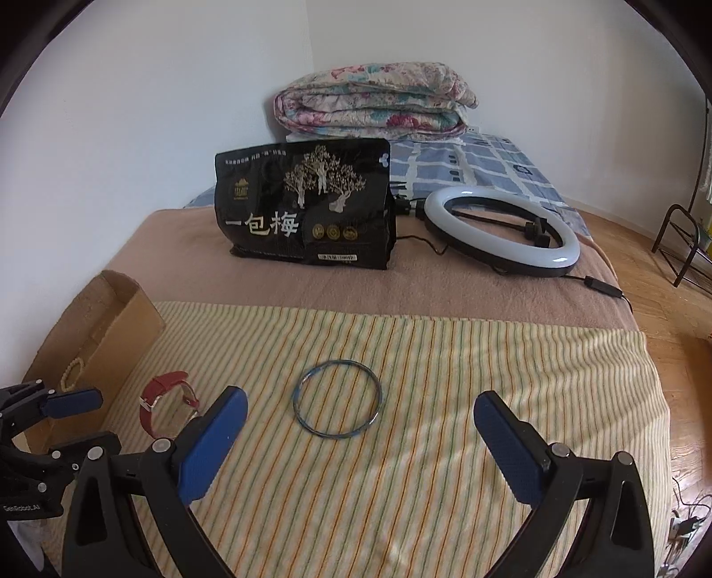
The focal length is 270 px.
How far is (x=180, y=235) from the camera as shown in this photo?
0.45 meters

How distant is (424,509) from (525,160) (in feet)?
3.45

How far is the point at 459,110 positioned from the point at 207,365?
1.01 m

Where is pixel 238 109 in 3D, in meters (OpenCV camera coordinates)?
(-0.417, -0.700, 0.698)

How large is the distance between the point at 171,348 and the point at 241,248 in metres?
0.17

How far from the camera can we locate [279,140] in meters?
0.98

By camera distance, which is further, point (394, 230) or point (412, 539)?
point (394, 230)

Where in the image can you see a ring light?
[502,231]

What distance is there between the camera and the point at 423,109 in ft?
2.45

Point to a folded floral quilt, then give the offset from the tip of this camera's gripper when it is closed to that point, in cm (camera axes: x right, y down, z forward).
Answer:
(376, 105), offset (6.6, -76.3, 64.5)

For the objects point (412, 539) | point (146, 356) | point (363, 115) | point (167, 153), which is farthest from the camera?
point (363, 115)

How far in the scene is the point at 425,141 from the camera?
0.83 metres

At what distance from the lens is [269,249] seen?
0.34m

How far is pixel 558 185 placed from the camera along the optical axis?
1.11 metres

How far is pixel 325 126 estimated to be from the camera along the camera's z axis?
0.86 m

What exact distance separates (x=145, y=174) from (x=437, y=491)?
2.672 ft

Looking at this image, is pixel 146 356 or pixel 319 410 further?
pixel 146 356

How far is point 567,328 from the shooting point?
0.23 meters

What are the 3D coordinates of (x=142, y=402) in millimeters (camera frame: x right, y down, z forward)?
(-166, 71, 153)
